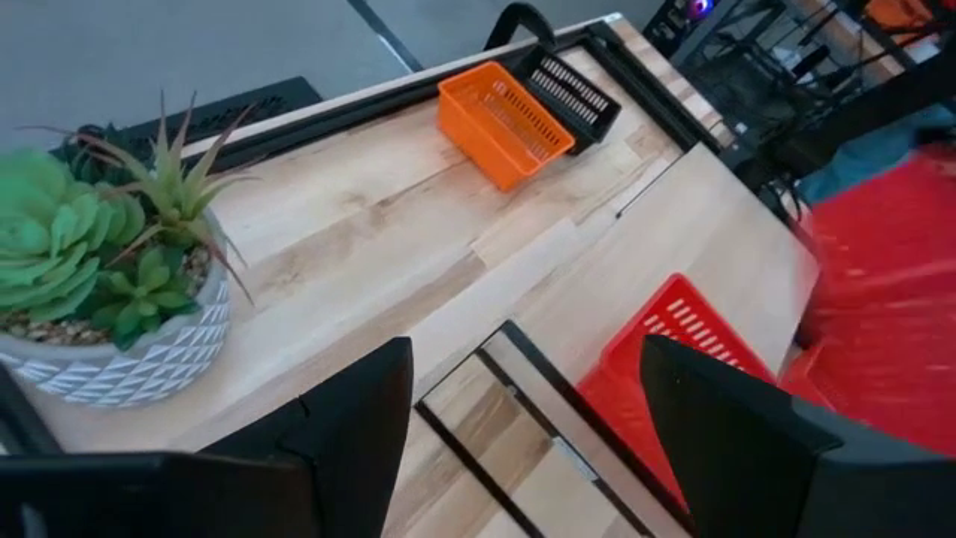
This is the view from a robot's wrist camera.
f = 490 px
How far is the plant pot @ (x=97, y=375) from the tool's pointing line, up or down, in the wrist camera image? 9 centimeters down
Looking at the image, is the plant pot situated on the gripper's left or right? Left
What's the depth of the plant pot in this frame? 28 centimeters
